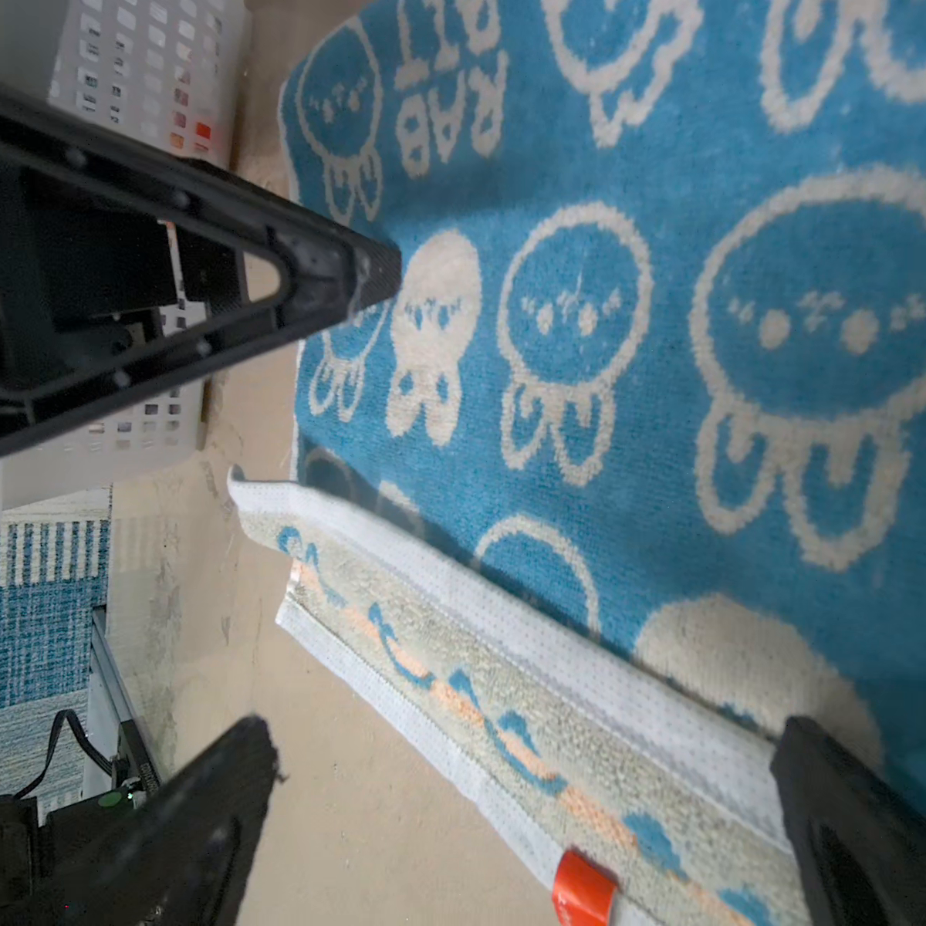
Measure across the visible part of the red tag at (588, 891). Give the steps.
True size ≈ 1.6 cm
Opposite edges: (553, 884), (614, 897)
Size in the image = sqrt((614 - 553)^2 + (897 - 884)^2) = 62 px
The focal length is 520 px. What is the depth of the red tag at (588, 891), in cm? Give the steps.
Distance from the camera = focal length * true size / size in the image = 520 * 1.6 / 62 = 13.4 cm
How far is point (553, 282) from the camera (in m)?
0.139
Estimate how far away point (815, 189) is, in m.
0.097
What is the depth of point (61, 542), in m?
0.623
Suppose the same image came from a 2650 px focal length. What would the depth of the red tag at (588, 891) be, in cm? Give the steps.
Distance from the camera = focal length * true size / size in the image = 2650 * 1.6 / 62 = 68.4 cm
